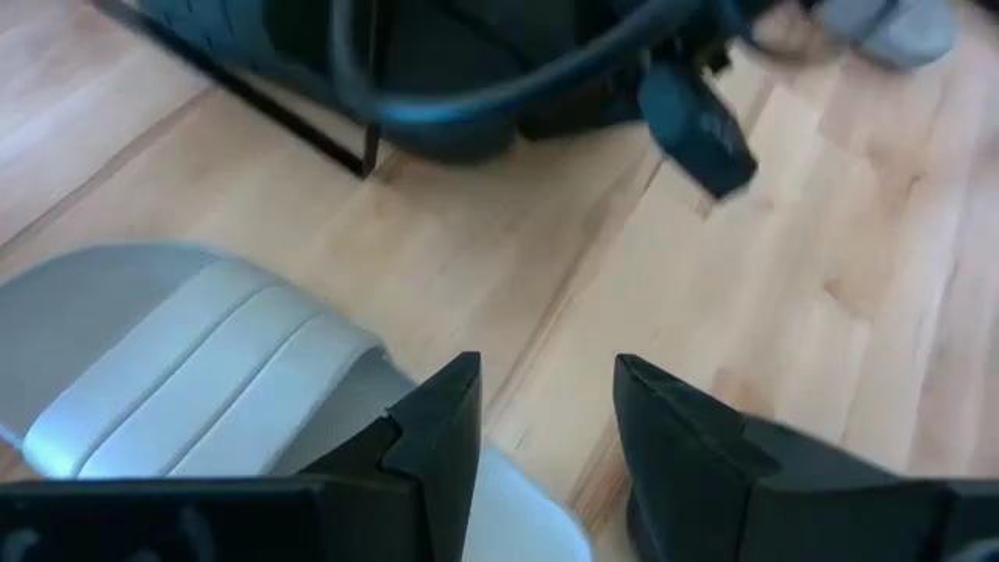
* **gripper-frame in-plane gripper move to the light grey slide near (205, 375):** left 113 millimetres and down 32 millimetres
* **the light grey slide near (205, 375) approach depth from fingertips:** 54 millimetres
